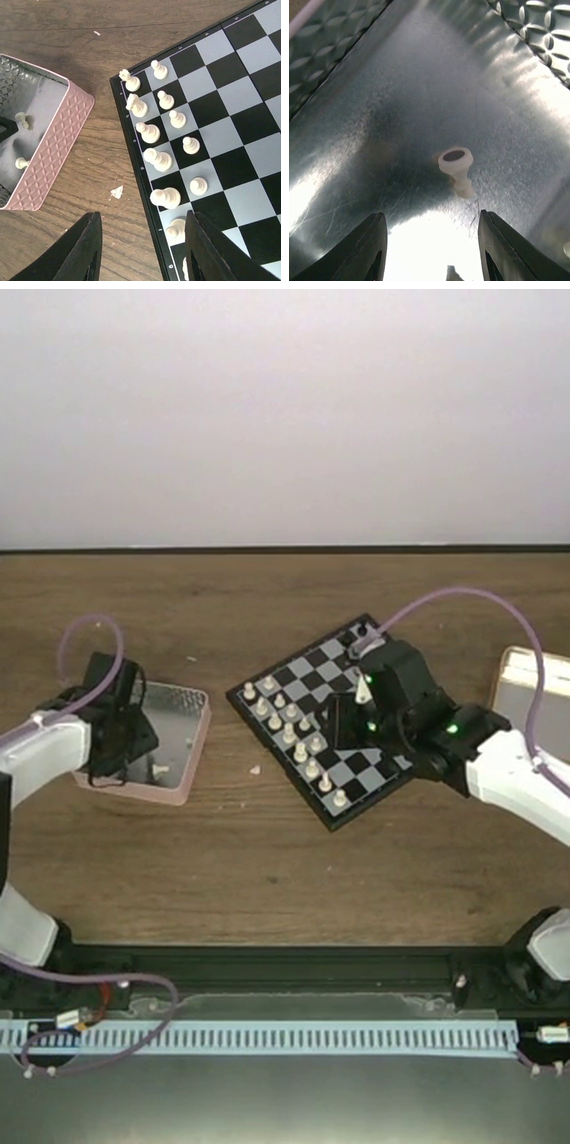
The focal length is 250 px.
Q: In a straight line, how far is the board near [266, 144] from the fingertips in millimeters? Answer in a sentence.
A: The board near [266, 144] is 166 mm away.
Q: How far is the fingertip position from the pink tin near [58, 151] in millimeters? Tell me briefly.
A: About 233 mm from the pink tin near [58, 151].
